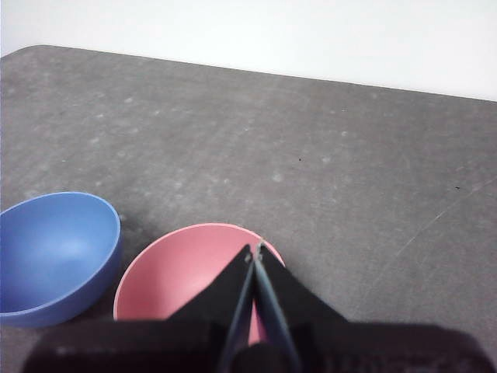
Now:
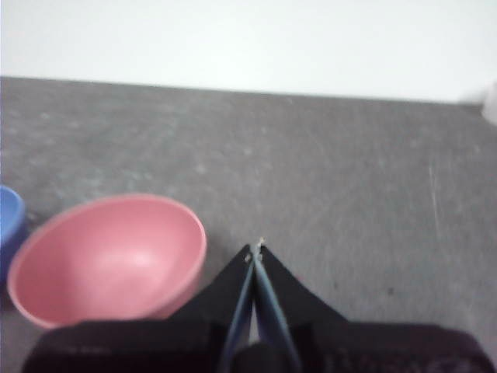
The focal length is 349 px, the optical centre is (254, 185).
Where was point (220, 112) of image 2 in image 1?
[298, 106]
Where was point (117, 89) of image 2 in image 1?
[195, 71]
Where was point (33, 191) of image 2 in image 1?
[122, 189]
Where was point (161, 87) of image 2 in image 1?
[237, 70]
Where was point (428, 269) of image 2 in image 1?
out of view
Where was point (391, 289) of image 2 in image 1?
hidden
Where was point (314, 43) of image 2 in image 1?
[410, 32]
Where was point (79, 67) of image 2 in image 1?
[159, 45]
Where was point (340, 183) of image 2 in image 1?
[427, 209]
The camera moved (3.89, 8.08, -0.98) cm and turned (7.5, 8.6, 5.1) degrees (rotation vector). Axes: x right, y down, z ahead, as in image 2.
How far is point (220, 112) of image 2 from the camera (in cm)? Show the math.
In image 1: (298, 106)
Lens distortion: small
With the camera's turn undone = (298, 106) rotated by (-7.5, -8.6, -5.1) degrees = (240, 152)
Parallax in y = 152 - 112 = 40 px
Pixels from centre = 152 - 185 = -33 px
Depth = (focal length · move down - pixels from centre · move ahead) / parallax = (349 · 8.08 - (-33) · (-0.98)) / 40 = (2819.92 - 32.34) / 40 = 2787.58 / 40 = 69.7 cm
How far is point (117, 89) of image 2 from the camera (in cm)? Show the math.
In image 1: (195, 71)
Lens distortion: small
With the camera's turn undone = (195, 71) rotated by (-7.5, -8.6, -5.1) degrees = (134, 124)
Parallax in y = 124 - 89 = 35 px
Pixels from centre = 124 - 185 = -61 px
Depth = (focal length · move down - pixels from centre · move ahead) / parallax = (349 · 8.08 - (-61) · (-0.98)) / 35 = (2819.92 - 59.78) / 35 = 2760.14 / 35 = 78.9 cm
